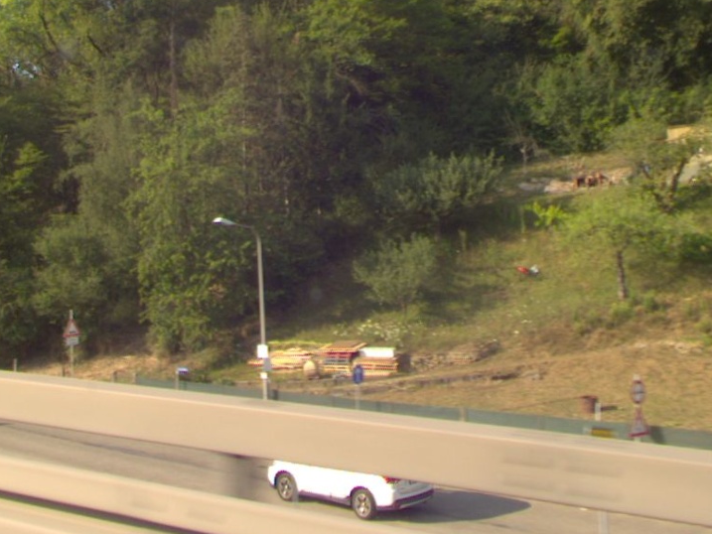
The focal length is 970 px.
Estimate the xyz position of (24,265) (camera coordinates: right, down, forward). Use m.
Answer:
(-20.05, -0.05, 57.68)

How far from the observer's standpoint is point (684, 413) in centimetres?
3336

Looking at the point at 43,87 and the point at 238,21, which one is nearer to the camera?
the point at 238,21

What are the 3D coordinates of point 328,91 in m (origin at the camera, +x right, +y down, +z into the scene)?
(-1.49, -8.87, 50.99)

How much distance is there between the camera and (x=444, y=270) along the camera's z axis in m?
48.4

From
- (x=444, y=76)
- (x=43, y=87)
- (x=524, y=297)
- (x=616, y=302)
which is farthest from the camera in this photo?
(x=43, y=87)

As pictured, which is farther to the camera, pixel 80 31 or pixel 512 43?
pixel 512 43

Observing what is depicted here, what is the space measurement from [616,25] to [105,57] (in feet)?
103

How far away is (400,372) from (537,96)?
2624 cm

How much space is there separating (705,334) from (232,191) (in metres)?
20.7

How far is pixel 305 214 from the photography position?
5934 centimetres

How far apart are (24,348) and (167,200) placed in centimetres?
1230

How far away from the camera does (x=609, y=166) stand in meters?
56.2

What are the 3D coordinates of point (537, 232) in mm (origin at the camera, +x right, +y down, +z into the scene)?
(9013, -1674, 49559)

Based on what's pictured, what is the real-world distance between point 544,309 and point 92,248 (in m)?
21.4

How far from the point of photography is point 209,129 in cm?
5146

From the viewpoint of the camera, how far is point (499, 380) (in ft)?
128

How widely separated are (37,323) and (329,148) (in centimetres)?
1720

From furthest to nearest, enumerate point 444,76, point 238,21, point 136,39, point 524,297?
point 444,76 → point 136,39 → point 238,21 → point 524,297

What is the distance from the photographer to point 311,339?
44.2 m

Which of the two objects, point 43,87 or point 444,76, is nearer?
point 444,76

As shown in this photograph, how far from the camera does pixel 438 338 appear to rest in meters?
41.9

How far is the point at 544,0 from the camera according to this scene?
67.5m
